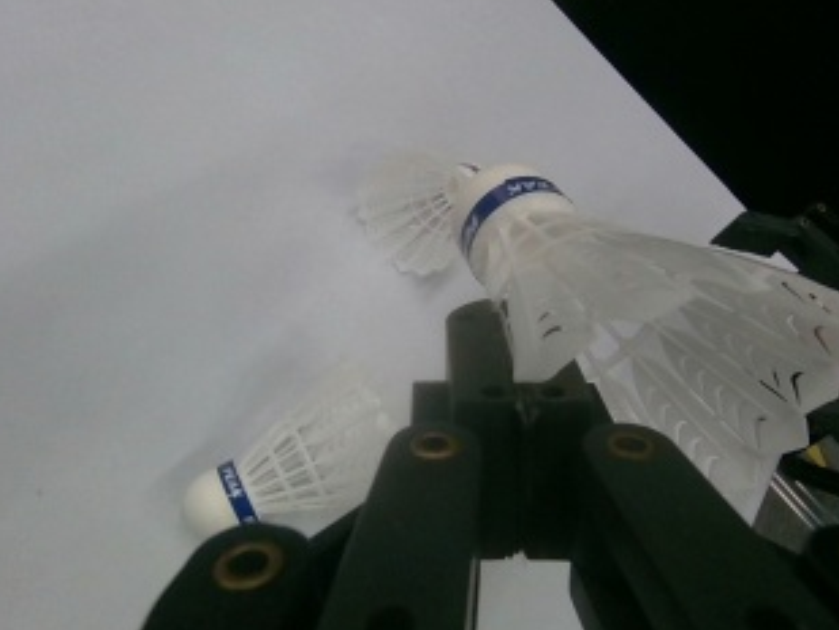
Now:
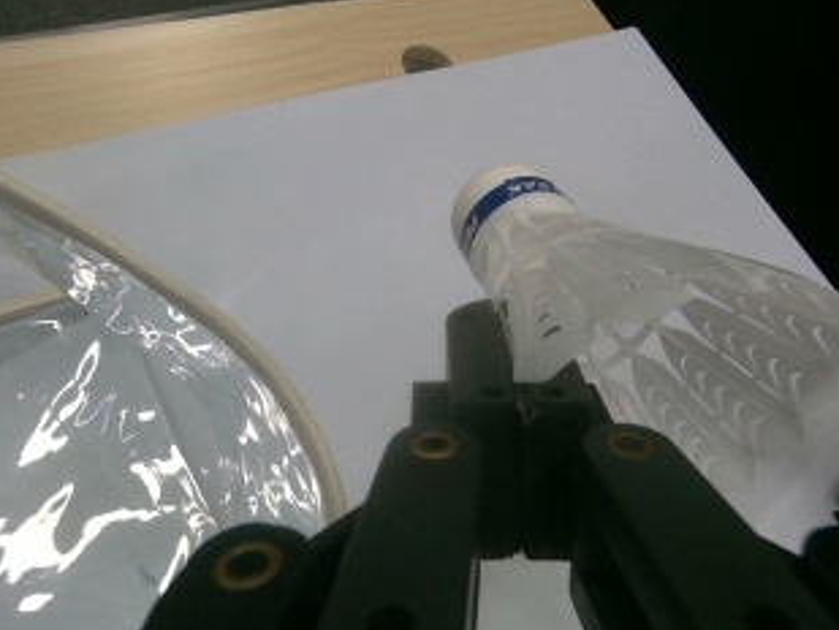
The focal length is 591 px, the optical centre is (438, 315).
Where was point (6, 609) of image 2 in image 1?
out of view
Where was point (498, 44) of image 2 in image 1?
out of view
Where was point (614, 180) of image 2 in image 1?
[442, 55]
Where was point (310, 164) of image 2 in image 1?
out of view
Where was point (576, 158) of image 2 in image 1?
[389, 30]
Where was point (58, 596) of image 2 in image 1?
out of view
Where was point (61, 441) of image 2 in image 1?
out of view
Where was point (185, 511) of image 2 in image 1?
out of view
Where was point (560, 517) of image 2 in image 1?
on the gripper
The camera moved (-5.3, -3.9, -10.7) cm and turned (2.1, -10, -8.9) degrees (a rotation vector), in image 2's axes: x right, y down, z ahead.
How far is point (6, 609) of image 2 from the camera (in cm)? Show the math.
Match in image 1: out of view, so can't triangulate
Depth by eye ≈ 26.0 cm
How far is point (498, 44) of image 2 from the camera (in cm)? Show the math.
Match in image 1: out of view, so can't triangulate
Depth by eye ≈ 55.4 cm
